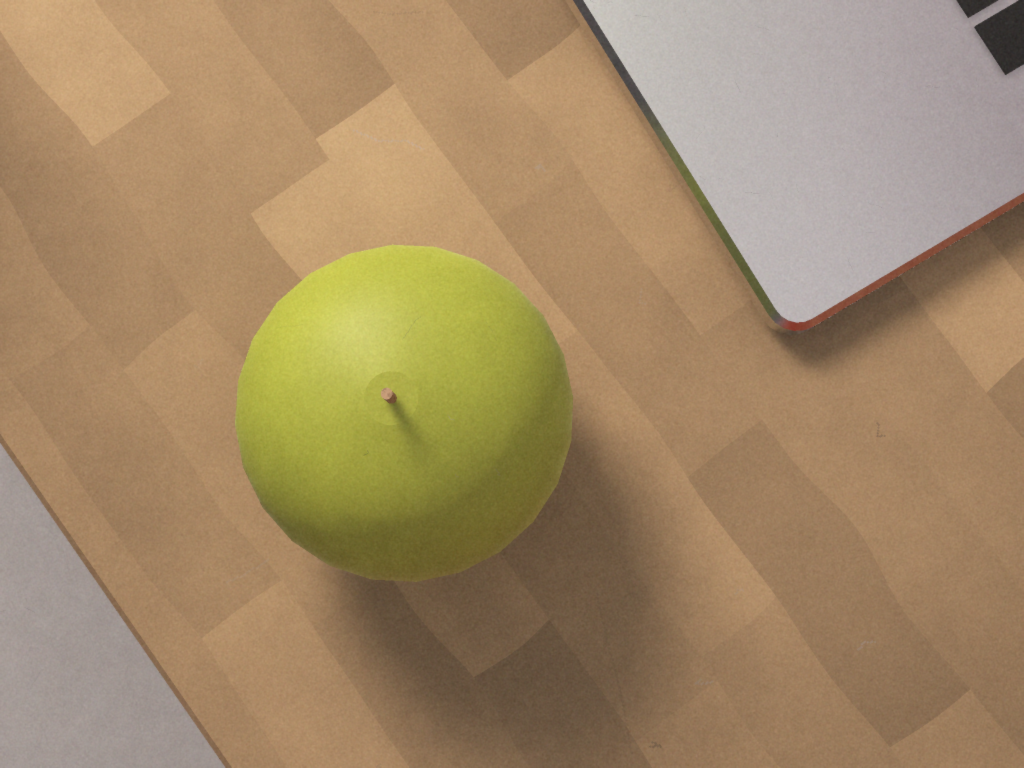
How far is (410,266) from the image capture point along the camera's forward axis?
0.312 m

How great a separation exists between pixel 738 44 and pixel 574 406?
0.110m

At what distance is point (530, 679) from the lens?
36.5 cm

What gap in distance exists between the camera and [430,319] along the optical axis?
0.990 ft

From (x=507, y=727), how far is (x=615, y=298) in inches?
4.79

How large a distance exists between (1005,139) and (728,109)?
0.076m

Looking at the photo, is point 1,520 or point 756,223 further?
point 1,520

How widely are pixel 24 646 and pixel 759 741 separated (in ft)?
3.571

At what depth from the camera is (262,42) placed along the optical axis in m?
0.385

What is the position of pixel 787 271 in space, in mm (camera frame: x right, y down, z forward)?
(75, -31, 364)

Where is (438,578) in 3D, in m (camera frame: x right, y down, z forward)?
(-0.020, 0.053, 0.368)

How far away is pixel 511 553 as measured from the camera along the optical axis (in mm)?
369

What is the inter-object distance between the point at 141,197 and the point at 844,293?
0.649 ft

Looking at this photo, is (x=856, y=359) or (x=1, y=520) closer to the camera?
(x=856, y=359)

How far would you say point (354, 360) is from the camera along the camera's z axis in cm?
29.8

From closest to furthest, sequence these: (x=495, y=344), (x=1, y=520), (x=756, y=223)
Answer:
(x=495, y=344)
(x=756, y=223)
(x=1, y=520)

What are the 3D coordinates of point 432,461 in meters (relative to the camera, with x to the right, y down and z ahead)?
(-0.018, 0.017, 0.297)

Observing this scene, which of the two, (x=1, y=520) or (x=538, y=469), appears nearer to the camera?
(x=538, y=469)

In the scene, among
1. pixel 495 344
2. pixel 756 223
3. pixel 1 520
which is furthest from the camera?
pixel 1 520

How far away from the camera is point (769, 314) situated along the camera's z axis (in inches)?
14.37

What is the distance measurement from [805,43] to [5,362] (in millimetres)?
240

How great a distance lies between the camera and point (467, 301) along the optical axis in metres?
0.307

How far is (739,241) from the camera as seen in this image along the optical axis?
0.365 metres
